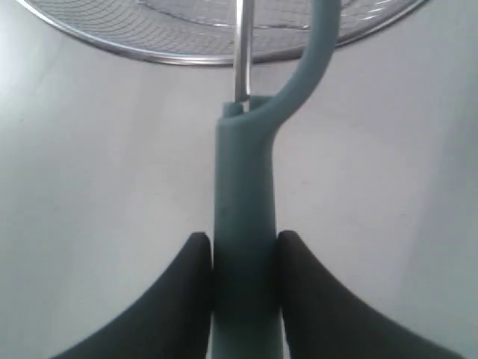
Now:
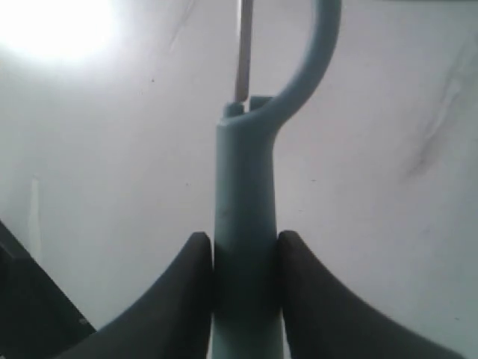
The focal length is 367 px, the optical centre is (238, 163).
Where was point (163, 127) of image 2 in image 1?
[32, 162]
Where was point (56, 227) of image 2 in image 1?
out of view
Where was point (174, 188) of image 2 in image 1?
[43, 215]
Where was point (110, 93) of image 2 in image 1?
out of view
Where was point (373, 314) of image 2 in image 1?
on the gripper
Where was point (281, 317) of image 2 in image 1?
on the gripper
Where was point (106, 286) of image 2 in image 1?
out of view
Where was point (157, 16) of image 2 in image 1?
[26, 67]
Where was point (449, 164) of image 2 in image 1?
hidden
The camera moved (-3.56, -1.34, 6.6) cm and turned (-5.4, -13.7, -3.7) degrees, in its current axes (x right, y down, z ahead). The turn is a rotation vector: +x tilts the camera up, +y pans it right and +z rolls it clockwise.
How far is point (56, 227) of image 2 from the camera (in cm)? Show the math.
Same point in image 1: out of view, so can't triangulate
Depth by eye ≈ 32.8 cm
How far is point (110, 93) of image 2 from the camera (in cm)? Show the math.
Same point in image 1: out of view, so can't triangulate
Depth by eye ≈ 29.7 cm
